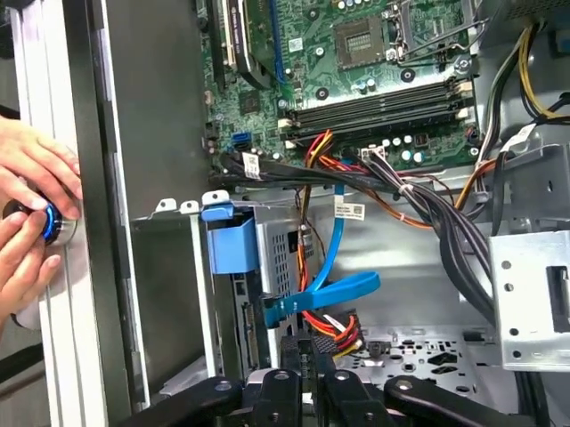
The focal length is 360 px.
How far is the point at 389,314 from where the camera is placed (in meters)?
0.328

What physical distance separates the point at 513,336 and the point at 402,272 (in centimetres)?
16.8

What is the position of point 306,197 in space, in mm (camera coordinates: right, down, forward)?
(19, -16, 283)

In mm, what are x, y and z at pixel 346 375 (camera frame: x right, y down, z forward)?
(21, 52, 115)

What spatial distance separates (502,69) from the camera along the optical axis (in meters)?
0.271

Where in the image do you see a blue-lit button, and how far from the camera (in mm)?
(49,223), 416 mm

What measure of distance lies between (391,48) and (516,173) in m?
0.162

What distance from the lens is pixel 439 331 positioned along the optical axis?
12.34 inches

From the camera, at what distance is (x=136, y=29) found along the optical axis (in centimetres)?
25.4

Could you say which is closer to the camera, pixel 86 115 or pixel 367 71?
pixel 86 115

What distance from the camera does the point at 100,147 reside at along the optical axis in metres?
0.210

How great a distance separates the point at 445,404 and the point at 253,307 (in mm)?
127

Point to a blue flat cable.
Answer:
(338,285)

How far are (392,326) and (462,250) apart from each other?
148 mm

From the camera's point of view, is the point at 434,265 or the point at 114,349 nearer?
the point at 114,349

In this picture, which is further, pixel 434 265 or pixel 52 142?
pixel 52 142

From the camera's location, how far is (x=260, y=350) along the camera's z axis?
0.209 meters

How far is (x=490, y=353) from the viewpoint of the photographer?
266mm

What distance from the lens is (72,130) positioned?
1.454ft
